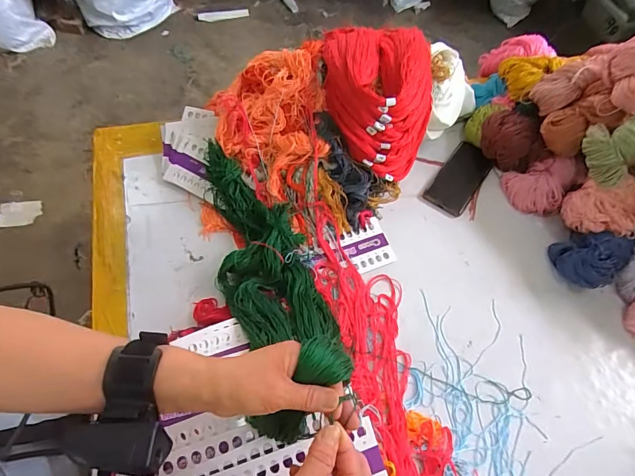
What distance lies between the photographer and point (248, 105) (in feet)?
2.133

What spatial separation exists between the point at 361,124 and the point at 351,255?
8.15 inches

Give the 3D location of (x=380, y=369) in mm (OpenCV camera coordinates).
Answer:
(89, 183, 525)

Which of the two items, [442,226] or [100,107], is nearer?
[442,226]

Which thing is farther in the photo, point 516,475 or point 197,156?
point 197,156

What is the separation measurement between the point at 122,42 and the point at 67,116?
1.675 ft

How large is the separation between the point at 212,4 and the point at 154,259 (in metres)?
1.837

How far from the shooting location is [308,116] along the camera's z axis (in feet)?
2.111

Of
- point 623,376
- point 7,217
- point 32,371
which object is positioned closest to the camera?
point 32,371

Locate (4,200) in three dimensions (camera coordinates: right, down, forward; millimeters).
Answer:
(-1123, -131, 1445)

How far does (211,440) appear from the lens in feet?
1.277

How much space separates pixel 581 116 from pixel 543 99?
68 millimetres

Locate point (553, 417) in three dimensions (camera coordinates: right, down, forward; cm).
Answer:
(32.4, 24.7, 50.2)

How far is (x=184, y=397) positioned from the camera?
0.292 m

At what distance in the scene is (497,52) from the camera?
2.717 ft

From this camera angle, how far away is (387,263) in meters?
0.608

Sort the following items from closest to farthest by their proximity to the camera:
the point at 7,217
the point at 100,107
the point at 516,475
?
the point at 516,475 < the point at 7,217 < the point at 100,107

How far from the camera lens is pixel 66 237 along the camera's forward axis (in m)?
1.358

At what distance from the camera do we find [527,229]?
657mm

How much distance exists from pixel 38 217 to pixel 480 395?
1.557 metres

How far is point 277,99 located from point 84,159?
1236 mm

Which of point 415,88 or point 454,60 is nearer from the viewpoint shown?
point 415,88

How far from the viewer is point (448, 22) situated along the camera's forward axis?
2.093 metres
